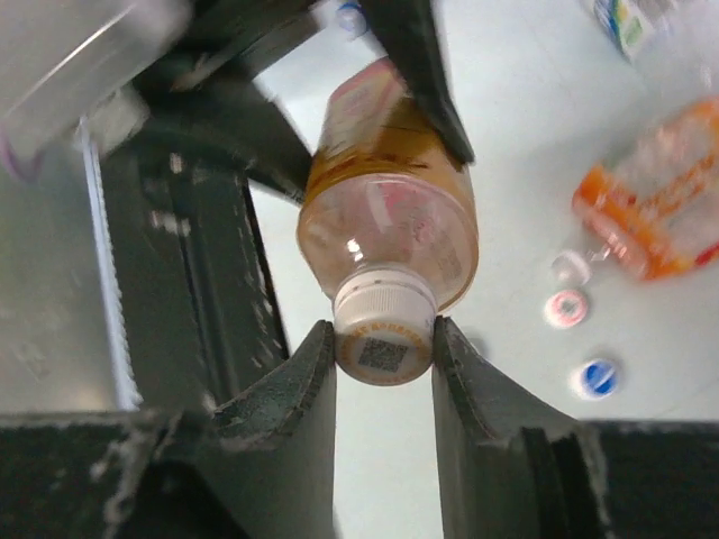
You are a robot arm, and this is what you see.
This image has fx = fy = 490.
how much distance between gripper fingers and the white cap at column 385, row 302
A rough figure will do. 2 cm
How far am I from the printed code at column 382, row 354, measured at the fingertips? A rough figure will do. 2 cm
